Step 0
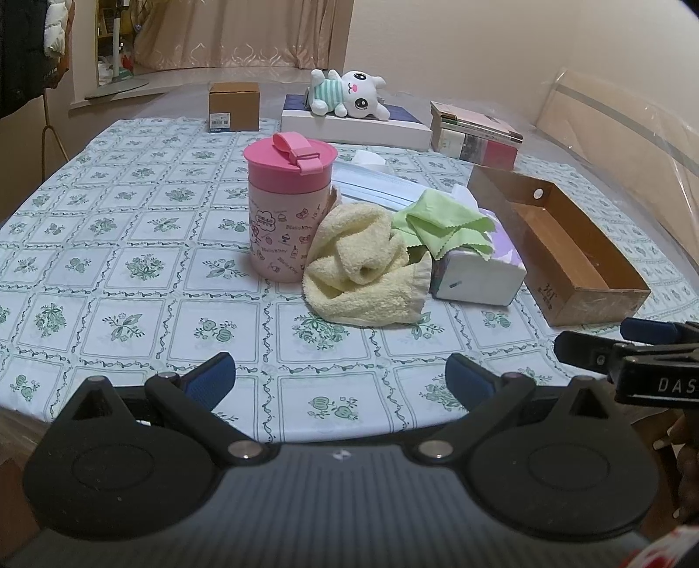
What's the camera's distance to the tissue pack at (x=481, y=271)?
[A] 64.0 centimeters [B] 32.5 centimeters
B

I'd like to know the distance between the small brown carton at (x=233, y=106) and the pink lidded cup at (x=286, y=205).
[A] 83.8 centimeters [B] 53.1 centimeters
B

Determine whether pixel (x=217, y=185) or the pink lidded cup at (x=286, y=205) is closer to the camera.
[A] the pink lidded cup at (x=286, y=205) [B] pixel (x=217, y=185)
A

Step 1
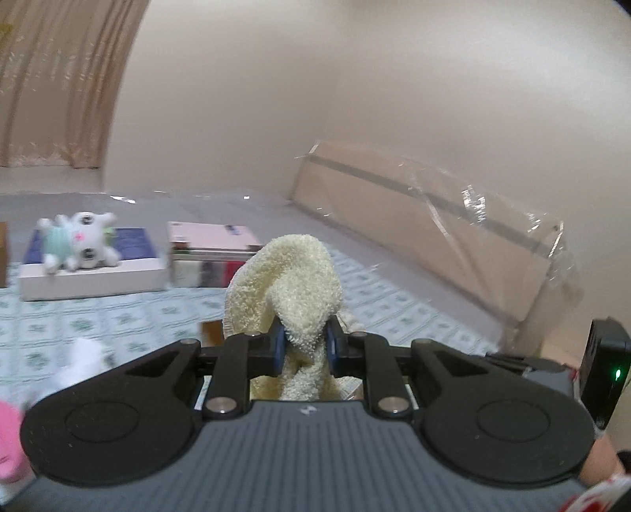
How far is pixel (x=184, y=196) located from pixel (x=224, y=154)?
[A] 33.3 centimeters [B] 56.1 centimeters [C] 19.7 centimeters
A

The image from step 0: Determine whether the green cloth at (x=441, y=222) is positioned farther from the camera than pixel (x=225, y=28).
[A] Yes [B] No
B

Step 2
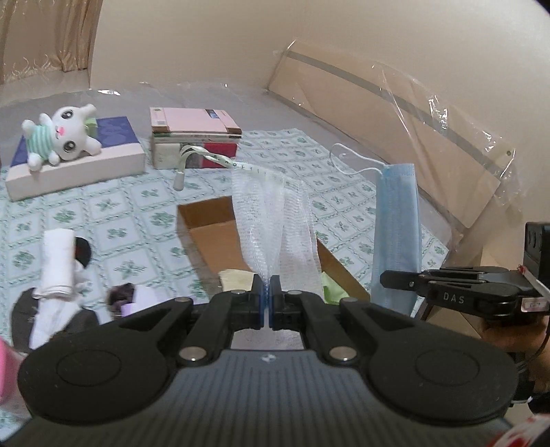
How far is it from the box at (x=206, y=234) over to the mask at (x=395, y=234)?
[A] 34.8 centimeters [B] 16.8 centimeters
A

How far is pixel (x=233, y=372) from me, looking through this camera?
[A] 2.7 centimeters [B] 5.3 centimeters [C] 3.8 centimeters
B

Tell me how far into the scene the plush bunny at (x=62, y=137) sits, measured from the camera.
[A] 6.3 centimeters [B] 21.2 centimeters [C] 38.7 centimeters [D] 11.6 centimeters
C

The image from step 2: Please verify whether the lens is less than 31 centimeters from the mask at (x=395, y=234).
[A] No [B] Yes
B

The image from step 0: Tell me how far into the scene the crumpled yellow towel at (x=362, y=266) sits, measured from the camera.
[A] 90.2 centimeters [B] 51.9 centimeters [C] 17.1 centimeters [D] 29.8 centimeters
D

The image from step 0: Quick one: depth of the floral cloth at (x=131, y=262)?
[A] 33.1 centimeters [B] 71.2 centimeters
A

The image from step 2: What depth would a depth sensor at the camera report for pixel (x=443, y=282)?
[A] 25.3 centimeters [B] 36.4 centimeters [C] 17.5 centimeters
C

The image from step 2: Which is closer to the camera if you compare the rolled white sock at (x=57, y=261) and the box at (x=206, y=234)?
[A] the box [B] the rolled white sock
B

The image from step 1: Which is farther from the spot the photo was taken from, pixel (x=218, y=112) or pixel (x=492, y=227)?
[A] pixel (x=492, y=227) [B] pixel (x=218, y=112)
B

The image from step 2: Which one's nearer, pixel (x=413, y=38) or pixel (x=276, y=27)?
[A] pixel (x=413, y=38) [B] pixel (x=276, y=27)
A

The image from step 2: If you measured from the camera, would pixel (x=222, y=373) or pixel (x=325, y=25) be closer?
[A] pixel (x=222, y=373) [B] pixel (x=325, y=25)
A

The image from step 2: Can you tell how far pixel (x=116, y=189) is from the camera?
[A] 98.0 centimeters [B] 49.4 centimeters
B

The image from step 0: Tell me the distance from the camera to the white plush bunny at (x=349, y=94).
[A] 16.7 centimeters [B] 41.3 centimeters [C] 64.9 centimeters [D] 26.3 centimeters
C

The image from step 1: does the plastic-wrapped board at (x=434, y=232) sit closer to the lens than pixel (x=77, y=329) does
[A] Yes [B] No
B

